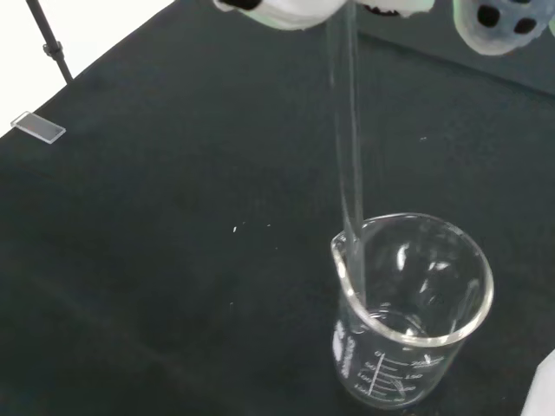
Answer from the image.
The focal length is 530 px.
whats closer to the camera the rod at pixel (349, 139) or the spot at (508, 380)
Answer in JSON. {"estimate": "spot at (508, 380)"}
Can you tell if the spot at (356, 128) is more than 100 cm away from the camera? Answer in JSON. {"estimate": false}
Could you estimate how far the spot at (276, 139) is from the camera, in cm? A rough figure will do. Answer in JSON. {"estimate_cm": 43}
From the viewpoint of this shot, is the spot at (371, 178) under 30 cm away? Answer in JSON. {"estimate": false}
What's the distance from my viewpoint to the spot at (274, 162), in cm? A rough figure will do. Answer in JSON. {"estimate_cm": 41}
Give me the depth of the spot at (58, 54). Answer in cm. A rough figure will do. Answer in JSON. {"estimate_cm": 104}
